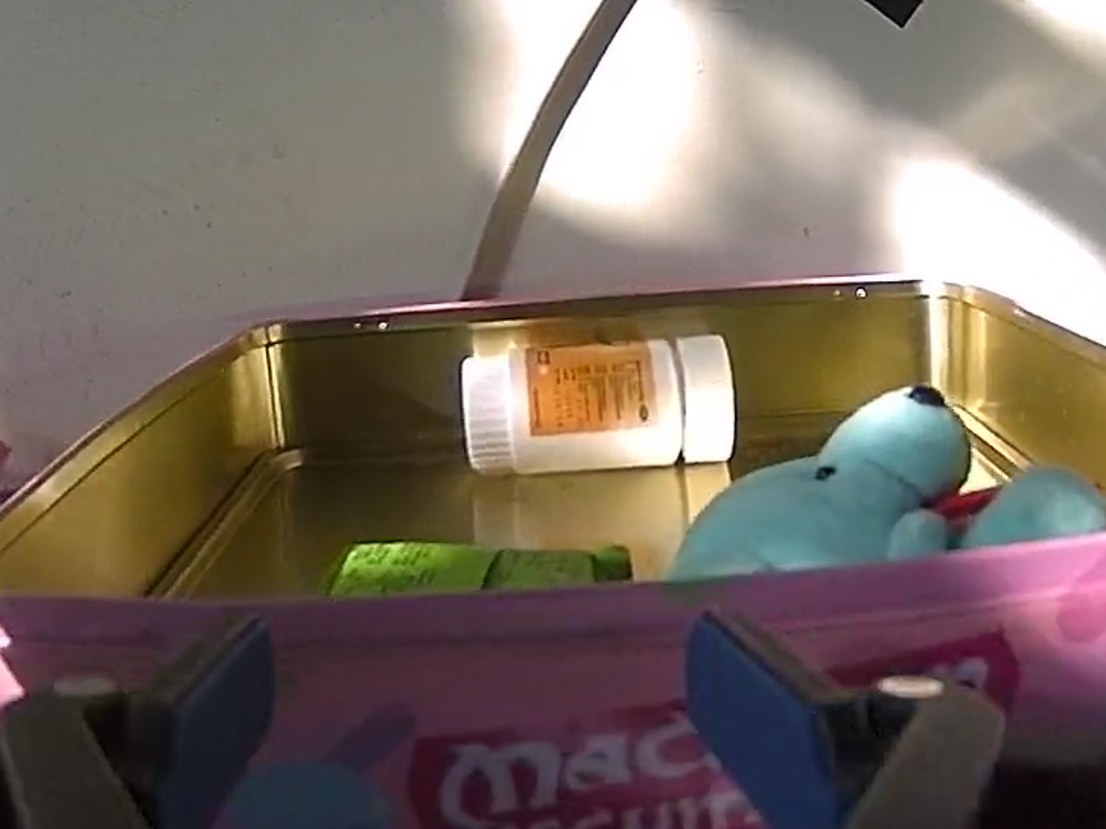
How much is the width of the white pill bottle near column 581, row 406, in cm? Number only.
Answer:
4.9
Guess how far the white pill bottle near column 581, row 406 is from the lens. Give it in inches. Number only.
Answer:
17.4
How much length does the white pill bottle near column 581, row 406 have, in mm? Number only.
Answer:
108
